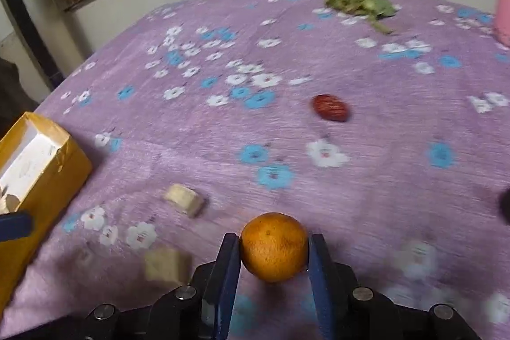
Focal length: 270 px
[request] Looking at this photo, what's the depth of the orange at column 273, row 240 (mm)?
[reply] In camera coordinates, the orange at column 273, row 240 has a depth of 105 mm.
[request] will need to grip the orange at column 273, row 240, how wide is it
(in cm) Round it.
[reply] The physical width of the orange at column 273, row 240 comes out to 3 cm.
